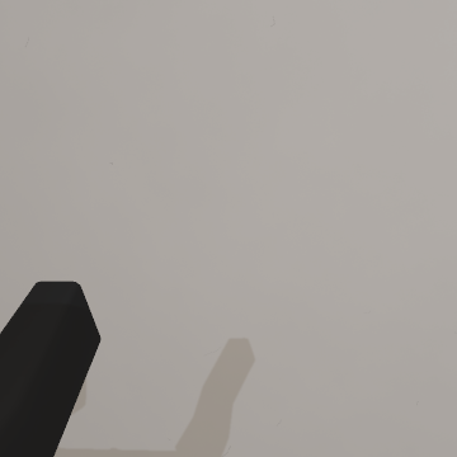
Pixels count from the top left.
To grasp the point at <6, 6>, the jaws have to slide left.
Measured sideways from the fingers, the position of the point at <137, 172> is 7.8cm to the left.
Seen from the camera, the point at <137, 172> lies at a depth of 24.5cm.
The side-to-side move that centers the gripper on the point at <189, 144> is 4.8cm to the left.
